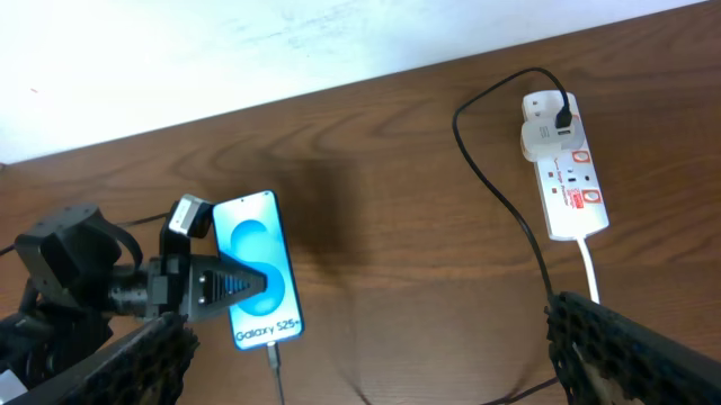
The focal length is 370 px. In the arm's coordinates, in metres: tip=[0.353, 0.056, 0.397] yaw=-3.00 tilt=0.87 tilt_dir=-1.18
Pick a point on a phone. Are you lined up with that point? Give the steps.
Phone: at (266, 316)
Spot straight below the gripper: (451, 351)
Gap right in the picture ≈ -0.173 m
Gap up in the picture ≈ 0.031 m
Picture right, in the arm's axes = (cos(yaw), sin(yaw)) = (cos(-3.00), sin(-3.00)) = (-0.990, -0.141)
Picture up, in the arm's axes = (-sin(yaw), cos(yaw)) = (0.141, -0.990)
Move = gap right * picture right + gap up * picture up = -0.173 * (-0.990, -0.141) + 0.031 * (0.141, -0.990) = (0.176, -0.006) m
New position = tip + move = (0.353, 0.056) + (0.176, -0.006) = (0.529, 0.050) m
Distance to move = sqrt(0.176^2 + (-0.006)^2) = 0.176 m
Lined up (within 0.02 m)? 0.176 >= 0.02, so no
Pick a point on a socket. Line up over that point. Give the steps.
Socket: at (569, 187)
Spot straight below the gripper: (451, 351)
Gap right in the picture ≈ 0.162 m
Gap up in the picture ≈ 0.188 m
Picture right, in the arm's axes = (cos(yaw), sin(yaw)) = (cos(-3.00), sin(-3.00)) = (-0.990, -0.141)
Picture up, in the arm's axes = (-sin(yaw), cos(yaw)) = (0.141, -0.990)
Move = gap right * picture right + gap up * picture up = 0.162 * (-0.990, -0.141) + 0.188 * (0.141, -0.990) = (-0.134, -0.209) m
New position = tip + move = (0.353, 0.056) + (-0.134, -0.209) = (0.219, -0.153) m
Distance to move = sqrt((-0.134)^2 + (-0.209)^2) = 0.248 m
Lined up already (within 0.02 m)? 0.248 >= 0.02, so no
